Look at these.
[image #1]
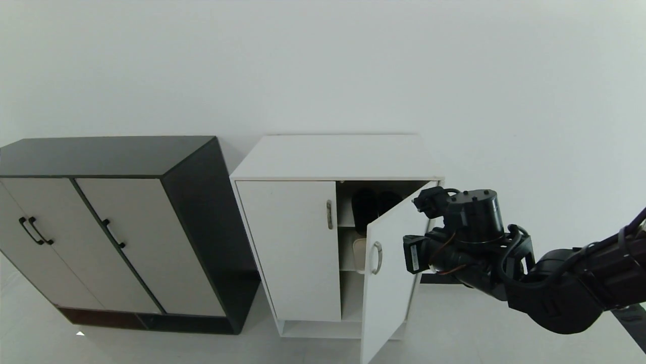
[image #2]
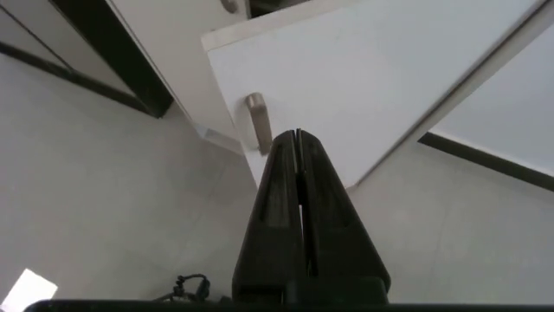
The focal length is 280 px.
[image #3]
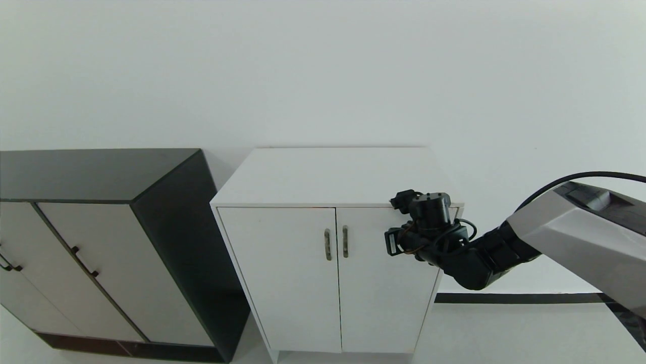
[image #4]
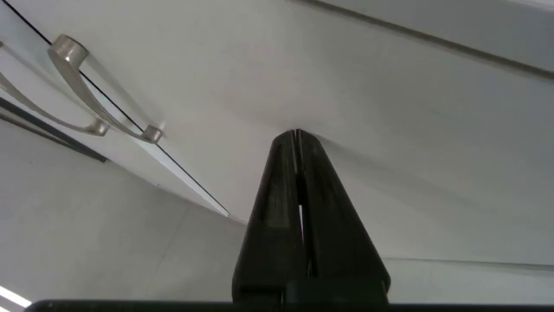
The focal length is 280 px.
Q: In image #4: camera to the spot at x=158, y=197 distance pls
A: 0.81m.
